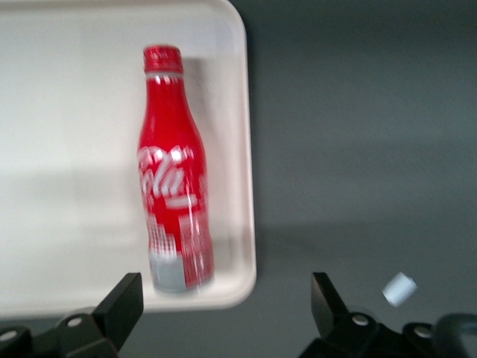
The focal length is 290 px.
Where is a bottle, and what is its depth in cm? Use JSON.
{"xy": [171, 153], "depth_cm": 20.5}
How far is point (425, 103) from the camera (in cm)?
25.5
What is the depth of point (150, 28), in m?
0.236
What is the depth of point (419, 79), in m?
0.251
